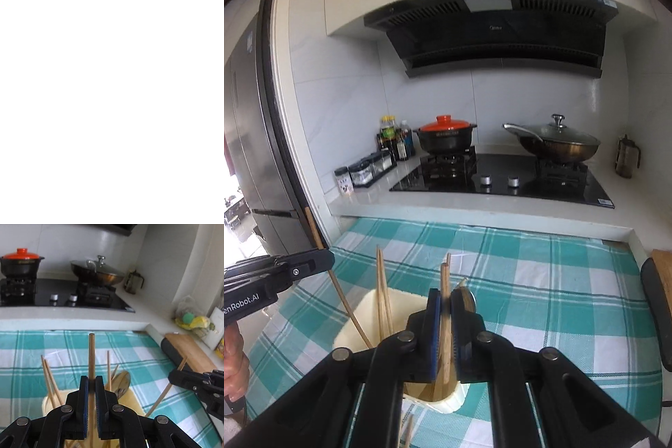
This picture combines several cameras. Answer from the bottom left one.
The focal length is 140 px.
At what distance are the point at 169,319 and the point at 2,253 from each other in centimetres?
117.9

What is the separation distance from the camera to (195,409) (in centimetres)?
41.5

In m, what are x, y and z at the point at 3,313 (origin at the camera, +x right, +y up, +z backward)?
(-0.390, 0.091, -0.407)

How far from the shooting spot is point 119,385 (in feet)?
0.763

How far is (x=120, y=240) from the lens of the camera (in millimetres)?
928

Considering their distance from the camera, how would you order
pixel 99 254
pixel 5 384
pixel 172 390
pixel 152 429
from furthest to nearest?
pixel 99 254
pixel 172 390
pixel 5 384
pixel 152 429

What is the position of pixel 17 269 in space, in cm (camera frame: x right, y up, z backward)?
(-41.1, 31.1, -49.3)

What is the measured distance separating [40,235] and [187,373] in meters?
1.026

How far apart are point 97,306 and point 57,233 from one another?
602 mm

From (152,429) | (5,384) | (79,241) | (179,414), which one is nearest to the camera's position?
(152,429)

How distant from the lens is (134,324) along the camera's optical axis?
67.6 cm

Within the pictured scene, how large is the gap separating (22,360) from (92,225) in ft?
3.159

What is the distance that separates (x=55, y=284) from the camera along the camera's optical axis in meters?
0.780

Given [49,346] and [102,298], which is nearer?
[49,346]

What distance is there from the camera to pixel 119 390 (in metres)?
0.233

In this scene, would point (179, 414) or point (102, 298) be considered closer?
point (179, 414)

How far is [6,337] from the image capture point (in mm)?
389

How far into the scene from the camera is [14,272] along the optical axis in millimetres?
498

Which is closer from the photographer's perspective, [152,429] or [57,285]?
[152,429]

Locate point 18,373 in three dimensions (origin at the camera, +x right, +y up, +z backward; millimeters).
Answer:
(-249, -101, -315)

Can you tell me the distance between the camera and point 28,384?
0.997 ft

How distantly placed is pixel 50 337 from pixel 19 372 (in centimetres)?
18.1

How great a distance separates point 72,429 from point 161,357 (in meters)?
0.599
